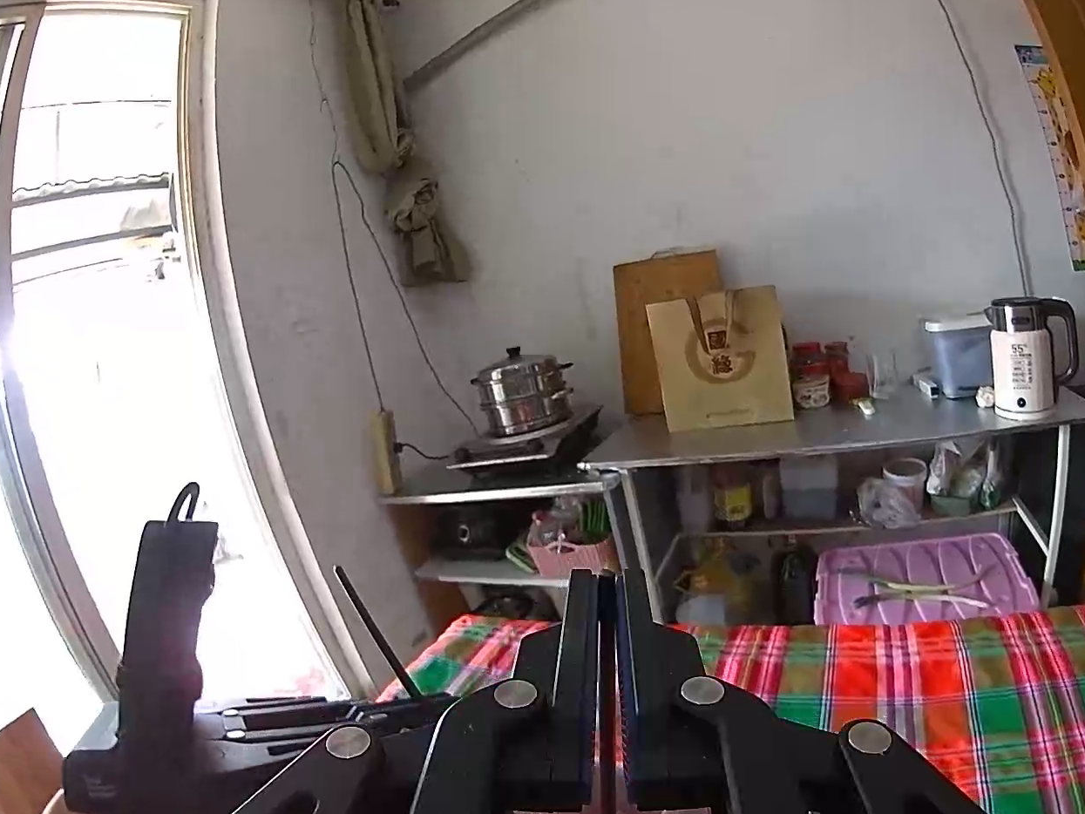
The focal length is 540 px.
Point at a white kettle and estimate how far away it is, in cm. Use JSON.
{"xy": [1027, 383], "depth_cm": 81.0}
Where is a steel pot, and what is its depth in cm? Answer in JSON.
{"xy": [524, 396], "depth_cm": 139.8}
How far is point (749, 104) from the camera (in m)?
1.226
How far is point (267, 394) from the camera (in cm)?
116.3
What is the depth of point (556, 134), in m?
1.445
